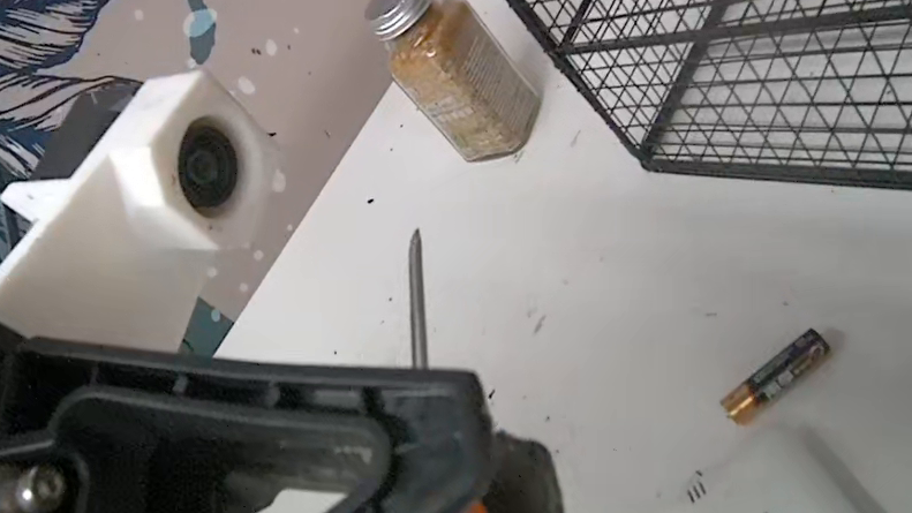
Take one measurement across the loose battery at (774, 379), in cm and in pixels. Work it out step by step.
Real size ~ 4.3 cm
Opposite edges: (729, 416), (824, 338)
Size in pixels = sqrt((824 - 729)**2 + (416 - 338)**2) = 123 px
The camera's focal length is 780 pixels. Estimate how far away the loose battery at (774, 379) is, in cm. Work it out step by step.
Depth = focal length * real size / size in pixels = 780 * 4.3 / 123 = 27.3 cm
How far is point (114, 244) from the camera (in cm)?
16.4
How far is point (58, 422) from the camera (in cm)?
11.7
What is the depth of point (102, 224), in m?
0.162
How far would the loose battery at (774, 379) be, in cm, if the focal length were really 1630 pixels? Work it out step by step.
Depth = focal length * real size / size in pixels = 1630 * 4.3 / 123 = 57.0 cm
